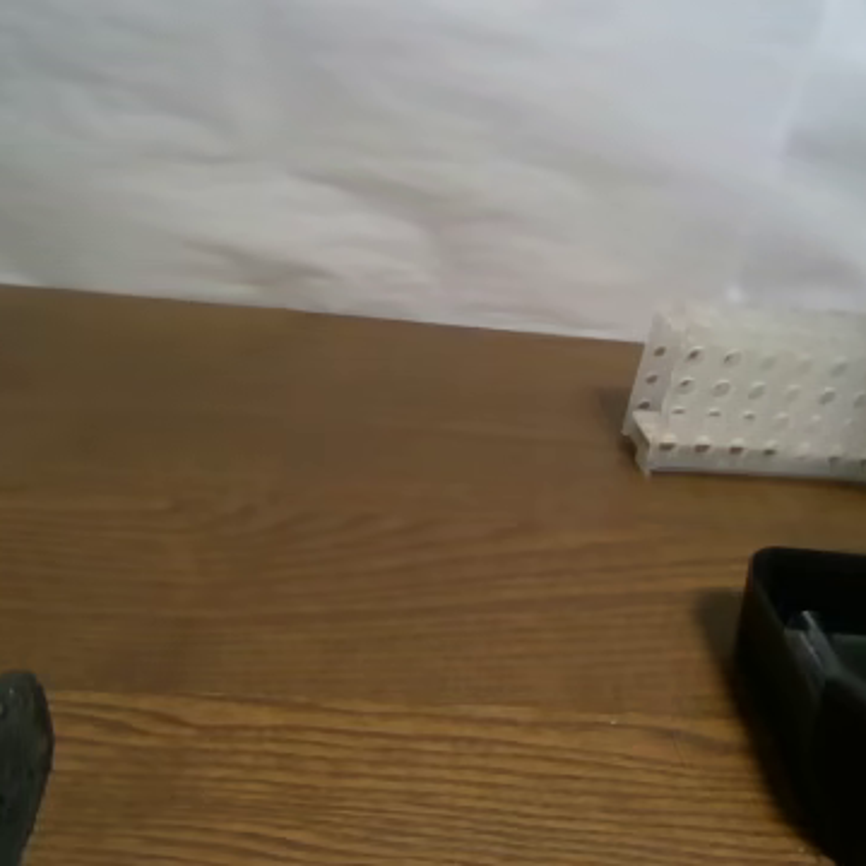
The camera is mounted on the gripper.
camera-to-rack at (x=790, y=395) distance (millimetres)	457
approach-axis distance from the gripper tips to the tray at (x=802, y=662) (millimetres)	155
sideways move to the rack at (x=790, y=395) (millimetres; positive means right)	204
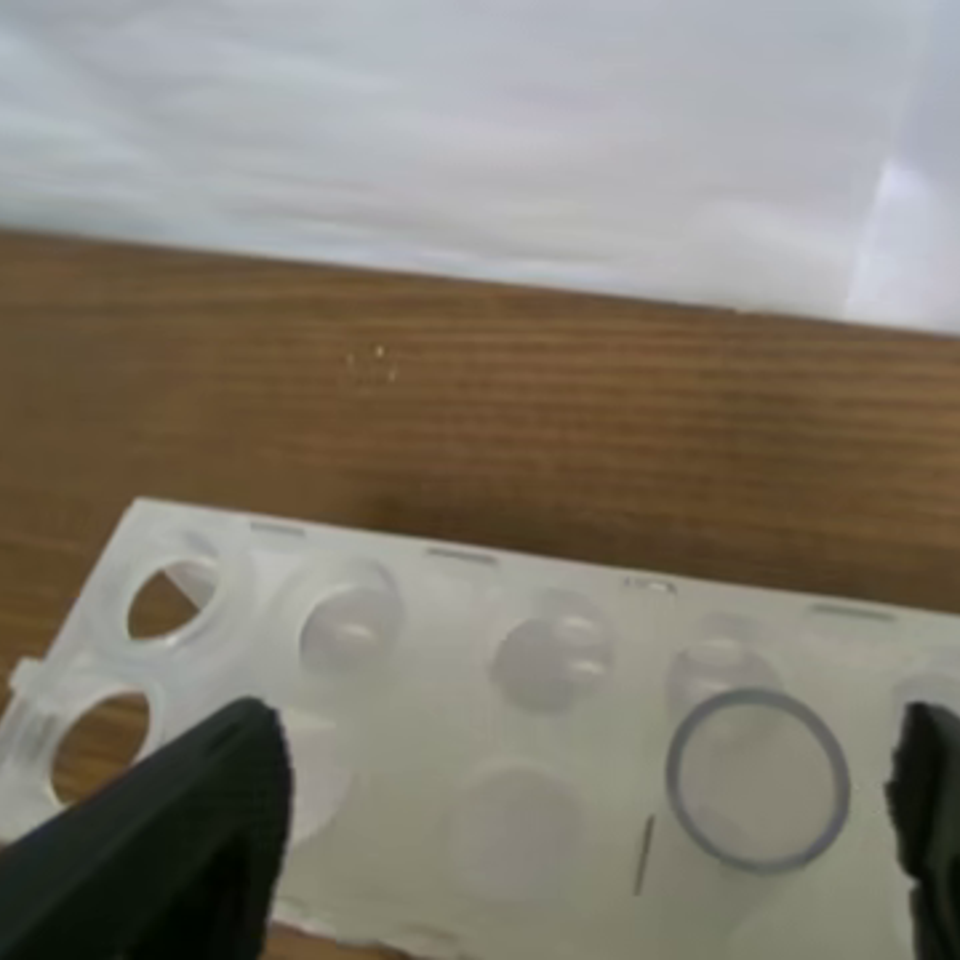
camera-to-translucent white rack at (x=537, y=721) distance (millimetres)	127
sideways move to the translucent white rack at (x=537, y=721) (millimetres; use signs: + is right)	-10
